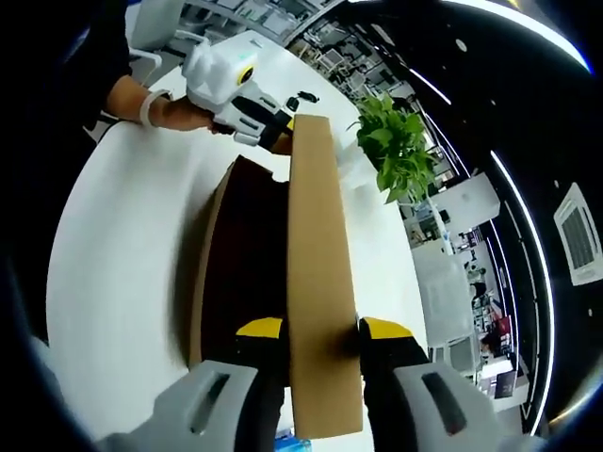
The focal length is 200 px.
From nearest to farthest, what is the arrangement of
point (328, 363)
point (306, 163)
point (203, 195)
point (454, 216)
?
point (328, 363)
point (306, 163)
point (203, 195)
point (454, 216)

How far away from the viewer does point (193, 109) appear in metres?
0.187

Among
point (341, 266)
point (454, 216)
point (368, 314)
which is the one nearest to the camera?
point (341, 266)

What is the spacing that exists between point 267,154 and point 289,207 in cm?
35.4

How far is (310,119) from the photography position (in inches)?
8.41

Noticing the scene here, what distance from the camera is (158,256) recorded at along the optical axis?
8.14 inches

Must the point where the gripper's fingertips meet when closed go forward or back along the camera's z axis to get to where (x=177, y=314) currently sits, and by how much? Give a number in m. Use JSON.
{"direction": "forward", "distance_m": 0.070}

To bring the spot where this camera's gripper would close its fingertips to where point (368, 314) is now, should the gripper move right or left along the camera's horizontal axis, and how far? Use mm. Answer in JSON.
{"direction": "right", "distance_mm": 135}

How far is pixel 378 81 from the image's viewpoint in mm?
4392

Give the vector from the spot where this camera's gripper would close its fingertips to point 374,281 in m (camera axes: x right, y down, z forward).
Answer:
(0.171, 0.103, 0.444)

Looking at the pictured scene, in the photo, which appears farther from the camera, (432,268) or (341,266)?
(432,268)

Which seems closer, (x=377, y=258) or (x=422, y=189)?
(x=422, y=189)

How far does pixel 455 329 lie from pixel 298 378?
101.8cm

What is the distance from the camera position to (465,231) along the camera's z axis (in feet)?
12.754

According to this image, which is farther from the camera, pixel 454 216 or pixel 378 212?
pixel 454 216

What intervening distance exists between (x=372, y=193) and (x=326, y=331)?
31.51 inches

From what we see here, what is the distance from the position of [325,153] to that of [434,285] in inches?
37.96

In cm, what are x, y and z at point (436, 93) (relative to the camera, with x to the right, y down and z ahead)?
(298.2, -331.0, 330.5)

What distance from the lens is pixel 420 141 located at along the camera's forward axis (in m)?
0.492

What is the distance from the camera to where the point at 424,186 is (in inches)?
20.78

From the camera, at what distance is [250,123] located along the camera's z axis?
0.212 metres

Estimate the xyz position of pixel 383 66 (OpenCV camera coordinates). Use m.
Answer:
(1.996, -4.684, 4.010)

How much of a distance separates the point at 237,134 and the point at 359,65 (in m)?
6.037

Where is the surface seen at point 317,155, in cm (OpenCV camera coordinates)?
(0.3, -6.9, 17.7)

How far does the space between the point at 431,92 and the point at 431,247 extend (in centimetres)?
402.3

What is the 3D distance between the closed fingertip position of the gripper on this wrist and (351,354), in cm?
3.9

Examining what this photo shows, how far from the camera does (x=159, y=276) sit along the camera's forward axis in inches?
7.82
